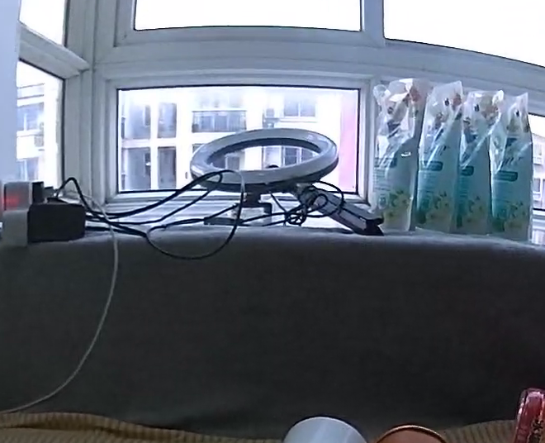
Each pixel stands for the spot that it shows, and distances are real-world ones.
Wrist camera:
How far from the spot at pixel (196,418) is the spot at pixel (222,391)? around 0.043m
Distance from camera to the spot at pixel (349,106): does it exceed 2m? no
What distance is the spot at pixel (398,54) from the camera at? around 1.295m
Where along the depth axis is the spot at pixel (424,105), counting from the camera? around 0.694m
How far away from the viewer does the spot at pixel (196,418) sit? around 0.518m
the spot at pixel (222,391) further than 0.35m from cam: yes
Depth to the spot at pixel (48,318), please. around 0.512m
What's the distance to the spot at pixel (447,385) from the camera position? around 0.538m
